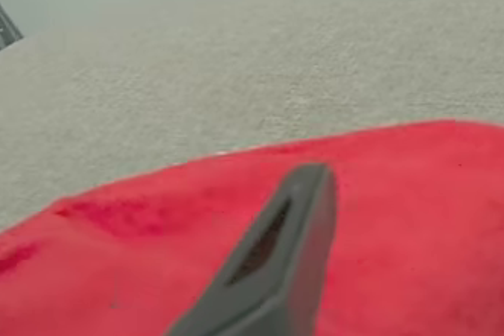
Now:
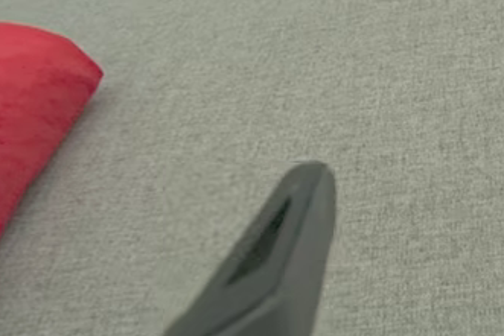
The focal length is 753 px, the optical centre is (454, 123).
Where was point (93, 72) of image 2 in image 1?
out of view
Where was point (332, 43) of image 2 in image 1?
out of view
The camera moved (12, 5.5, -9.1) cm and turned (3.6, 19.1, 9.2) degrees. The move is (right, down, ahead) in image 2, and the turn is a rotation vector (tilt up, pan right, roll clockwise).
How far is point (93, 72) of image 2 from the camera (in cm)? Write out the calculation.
In image 1: out of view, so can't triangulate
Depth by eye ≈ 29.2 cm
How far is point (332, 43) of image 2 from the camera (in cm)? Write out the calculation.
In image 1: out of view, so can't triangulate
Depth by eye ≈ 30.4 cm
